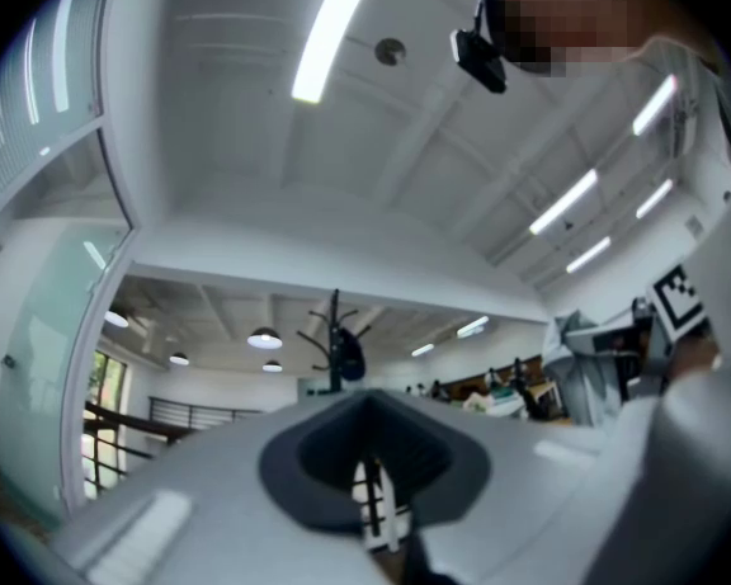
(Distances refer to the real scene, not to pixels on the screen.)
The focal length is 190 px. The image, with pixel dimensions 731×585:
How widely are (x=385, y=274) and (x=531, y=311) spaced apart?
4.314m

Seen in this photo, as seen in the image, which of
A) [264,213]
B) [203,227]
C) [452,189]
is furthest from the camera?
[452,189]

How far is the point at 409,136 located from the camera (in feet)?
6.709

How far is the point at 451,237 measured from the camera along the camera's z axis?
3.518 meters

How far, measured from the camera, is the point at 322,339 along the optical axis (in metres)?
7.374

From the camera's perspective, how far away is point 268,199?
213.7cm

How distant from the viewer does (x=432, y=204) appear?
10.019 ft

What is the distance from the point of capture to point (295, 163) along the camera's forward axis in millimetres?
2227

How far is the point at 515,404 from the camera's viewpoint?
0.870 meters

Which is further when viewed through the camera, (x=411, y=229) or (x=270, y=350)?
(x=270, y=350)

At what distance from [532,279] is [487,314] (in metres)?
3.199

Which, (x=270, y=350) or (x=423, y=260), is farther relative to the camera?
(x=270, y=350)

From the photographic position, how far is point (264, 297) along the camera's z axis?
451.8 centimetres

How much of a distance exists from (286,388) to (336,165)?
23.291 feet

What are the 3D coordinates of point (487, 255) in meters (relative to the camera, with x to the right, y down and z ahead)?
(2.951, -0.895, 4.112)

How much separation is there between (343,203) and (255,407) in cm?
701.6

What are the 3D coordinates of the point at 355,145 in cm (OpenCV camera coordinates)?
(-12.8, -193.5, 214.9)

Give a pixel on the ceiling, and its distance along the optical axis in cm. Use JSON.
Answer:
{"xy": [338, 161], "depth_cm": 231.4}
